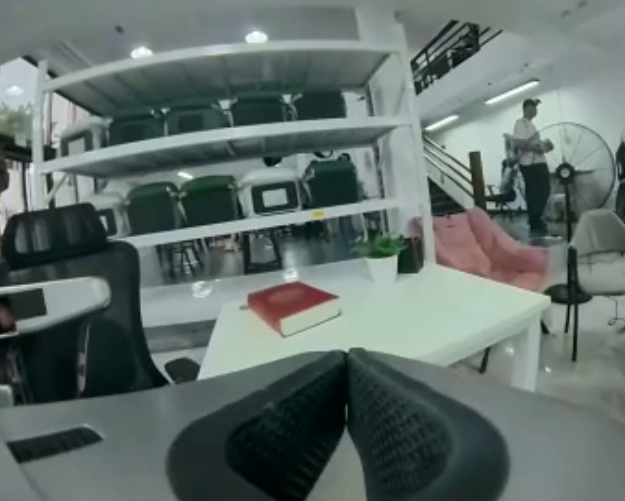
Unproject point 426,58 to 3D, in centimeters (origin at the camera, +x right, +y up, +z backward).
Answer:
(249.5, 428.5, -502.5)

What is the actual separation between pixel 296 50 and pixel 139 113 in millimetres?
892

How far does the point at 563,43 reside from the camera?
2.045 meters

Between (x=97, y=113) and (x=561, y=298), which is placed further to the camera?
(x=561, y=298)

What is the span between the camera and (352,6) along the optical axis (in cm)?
179.1

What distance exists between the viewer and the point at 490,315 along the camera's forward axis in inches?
22.85

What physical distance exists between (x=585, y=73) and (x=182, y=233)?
5318mm

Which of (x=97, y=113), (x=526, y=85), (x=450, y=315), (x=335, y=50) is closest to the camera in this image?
(x=450, y=315)

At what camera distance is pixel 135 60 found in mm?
1092

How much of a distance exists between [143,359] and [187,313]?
50.7cm

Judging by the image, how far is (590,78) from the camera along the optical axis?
2.398 metres

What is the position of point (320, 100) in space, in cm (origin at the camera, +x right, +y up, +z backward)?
(3.2, 80.1, -136.6)

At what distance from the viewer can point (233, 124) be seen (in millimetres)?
1336

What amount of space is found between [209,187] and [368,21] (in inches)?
71.96

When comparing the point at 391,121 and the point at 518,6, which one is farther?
the point at 518,6

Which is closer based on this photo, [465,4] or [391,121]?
[391,121]

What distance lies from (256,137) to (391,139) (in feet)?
3.082

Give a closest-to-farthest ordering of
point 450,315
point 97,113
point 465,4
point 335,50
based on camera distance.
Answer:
point 450,315, point 335,50, point 97,113, point 465,4

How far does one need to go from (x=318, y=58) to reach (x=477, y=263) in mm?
1727

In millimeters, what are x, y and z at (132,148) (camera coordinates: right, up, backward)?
(-864, 451, -1167)

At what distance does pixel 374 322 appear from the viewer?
67.9 cm

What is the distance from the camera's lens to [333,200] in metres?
1.472

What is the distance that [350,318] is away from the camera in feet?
2.364
